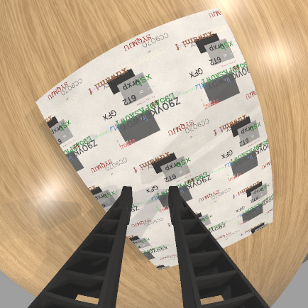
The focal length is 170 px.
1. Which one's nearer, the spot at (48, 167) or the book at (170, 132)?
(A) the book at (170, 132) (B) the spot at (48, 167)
A
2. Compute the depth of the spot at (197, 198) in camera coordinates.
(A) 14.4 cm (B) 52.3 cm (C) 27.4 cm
A
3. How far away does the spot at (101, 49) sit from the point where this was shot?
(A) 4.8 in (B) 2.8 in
A
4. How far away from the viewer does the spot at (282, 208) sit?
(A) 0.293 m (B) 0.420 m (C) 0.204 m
C
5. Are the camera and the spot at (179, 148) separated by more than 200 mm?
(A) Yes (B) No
B
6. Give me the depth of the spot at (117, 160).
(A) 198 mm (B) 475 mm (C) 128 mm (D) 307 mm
C
